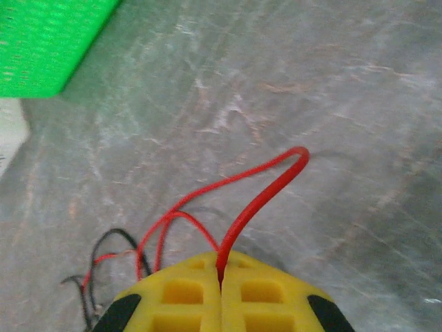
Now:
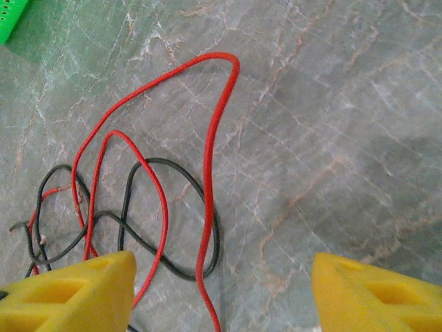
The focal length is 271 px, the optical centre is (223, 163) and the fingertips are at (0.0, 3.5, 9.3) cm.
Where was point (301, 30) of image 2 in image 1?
[440, 130]
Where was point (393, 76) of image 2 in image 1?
out of view
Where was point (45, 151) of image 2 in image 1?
[101, 211]
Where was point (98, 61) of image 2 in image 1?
[161, 126]
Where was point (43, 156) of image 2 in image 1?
[99, 216]
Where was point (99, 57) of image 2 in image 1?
[162, 121]
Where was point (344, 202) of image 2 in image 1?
out of view
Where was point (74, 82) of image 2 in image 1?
[133, 144]
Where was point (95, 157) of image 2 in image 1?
[158, 232]
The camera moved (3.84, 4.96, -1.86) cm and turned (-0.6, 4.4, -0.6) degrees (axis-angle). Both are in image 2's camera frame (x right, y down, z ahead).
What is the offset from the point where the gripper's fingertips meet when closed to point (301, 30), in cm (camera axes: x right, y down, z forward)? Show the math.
Match in image 1: (440, 130)
Lens distortion: small
With the camera's turn undone = (440, 130) rotated by (0.6, -4.4, 0.6) degrees = (408, 131)
Parallax in x = 408 - 301 = 107 px
Pixels from centre = 408 - 223 = 185 px
Depth = (focal length · move right - pixels from centre · move ahead) / parallax = (271 · 3.84 - 185 · (-1.86)) / 107 = (1040.64 - (-344.1)) / 107 = 1384.74 / 107 = 12.9 cm
Right of the camera = (x - centre x) · depth / focal length = (301 - 223) · 12.9 / 271 = 3.7 cm
Down from the camera = (y - centre y) · depth / focal length = (30 - 163) · 12.9 / 271 = -6.3 cm
Offset = (right, down, depth) - fingertips = (3.7, -6.3, 12.9) - (0.0, 3.5, 9.3) = (3.7, -9.8, 3.6) cm
Is that point where the fingertips would close? no
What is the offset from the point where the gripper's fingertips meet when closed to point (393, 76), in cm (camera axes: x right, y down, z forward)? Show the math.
Match in image 1: out of view, so can't triangulate
Depth ≈ 10.7 cm
Right of the camera = (x - centre x) · depth / focal length = (393 - 223) · 10.7 / 271 = 6.7 cm
Down from the camera = (y - centre y) · depth / focal length = (76 - 163) · 10.7 / 271 = -3.4 cm
Offset = (right, down, depth) - fingertips = (6.7, -3.4, 10.7) - (0.0, 3.5, 9.3) = (6.7, -6.9, 1.4) cm
Is that point where the fingertips would close? no
